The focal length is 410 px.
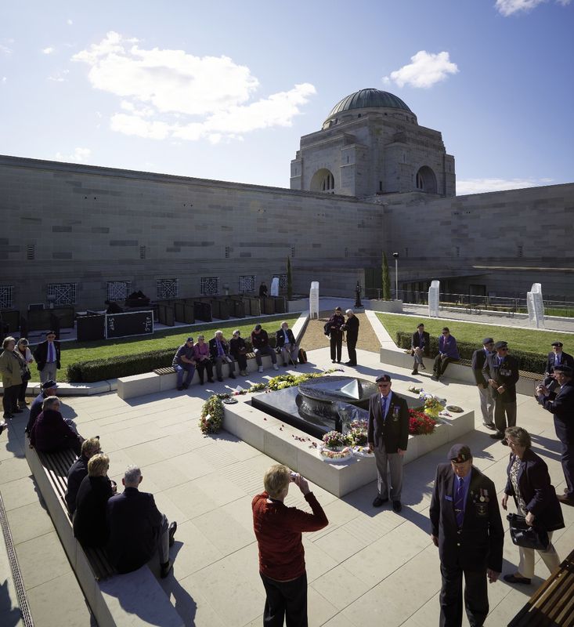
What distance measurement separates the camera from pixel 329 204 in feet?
128

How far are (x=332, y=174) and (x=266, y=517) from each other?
5246 centimetres

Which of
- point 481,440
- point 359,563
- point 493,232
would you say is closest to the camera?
point 359,563

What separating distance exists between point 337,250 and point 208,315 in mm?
20538

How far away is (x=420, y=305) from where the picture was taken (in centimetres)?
2756

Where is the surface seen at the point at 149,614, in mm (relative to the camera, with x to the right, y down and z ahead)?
(-1216, 2664, 3668)

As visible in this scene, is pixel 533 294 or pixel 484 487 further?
pixel 533 294

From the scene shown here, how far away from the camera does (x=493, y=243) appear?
3634cm

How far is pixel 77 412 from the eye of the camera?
998 centimetres

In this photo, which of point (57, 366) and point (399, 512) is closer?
point (399, 512)

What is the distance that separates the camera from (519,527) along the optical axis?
4.36 meters

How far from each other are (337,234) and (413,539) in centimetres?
3622

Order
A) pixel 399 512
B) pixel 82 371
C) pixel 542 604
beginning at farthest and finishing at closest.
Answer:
1. pixel 82 371
2. pixel 399 512
3. pixel 542 604

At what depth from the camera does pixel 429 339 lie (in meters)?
13.2

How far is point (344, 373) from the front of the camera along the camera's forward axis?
13172 mm

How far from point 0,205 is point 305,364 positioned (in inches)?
768

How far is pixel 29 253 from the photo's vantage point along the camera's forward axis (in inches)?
917

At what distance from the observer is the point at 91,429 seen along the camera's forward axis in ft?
29.5

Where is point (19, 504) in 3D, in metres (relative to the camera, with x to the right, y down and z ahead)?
(-4.09, 2.91, 6.32)

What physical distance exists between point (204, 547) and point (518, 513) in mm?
3796

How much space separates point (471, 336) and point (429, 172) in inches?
1695

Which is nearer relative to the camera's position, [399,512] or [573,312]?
[399,512]

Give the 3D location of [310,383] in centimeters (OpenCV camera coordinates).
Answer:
(56, 166, 980)
